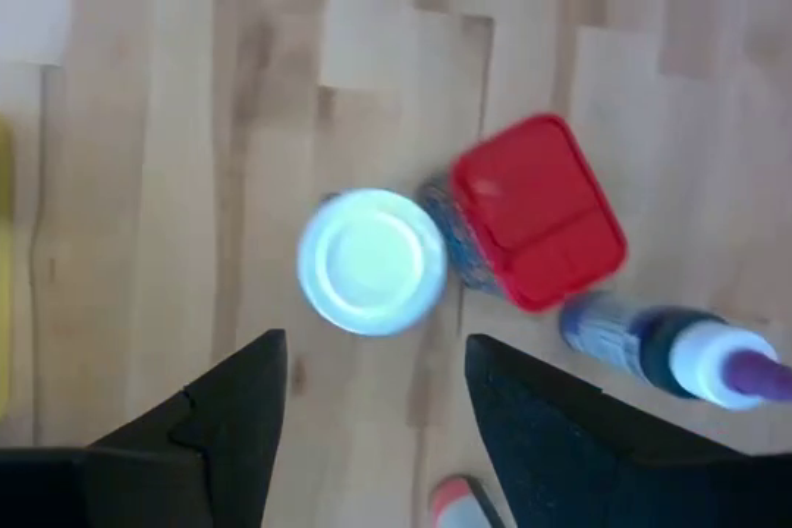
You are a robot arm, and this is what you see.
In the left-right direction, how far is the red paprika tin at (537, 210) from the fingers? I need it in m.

right 0.063 m

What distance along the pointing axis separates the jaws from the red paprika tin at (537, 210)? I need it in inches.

~2.8 in

